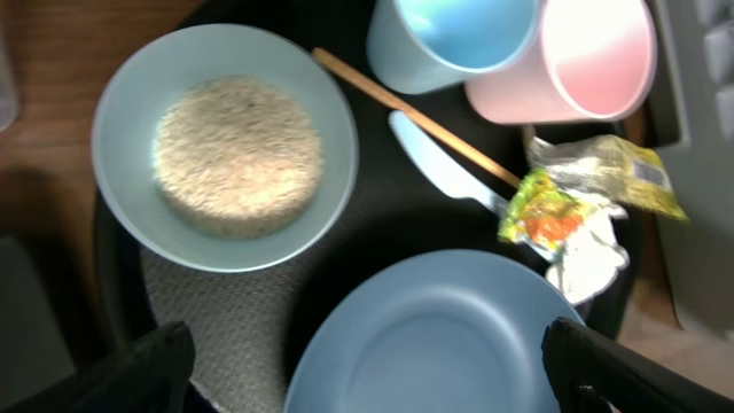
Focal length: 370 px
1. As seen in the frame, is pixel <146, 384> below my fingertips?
yes
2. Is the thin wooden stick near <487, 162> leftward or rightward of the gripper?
right
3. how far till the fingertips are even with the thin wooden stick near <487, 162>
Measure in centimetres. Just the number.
17.6
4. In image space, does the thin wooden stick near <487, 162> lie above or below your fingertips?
above
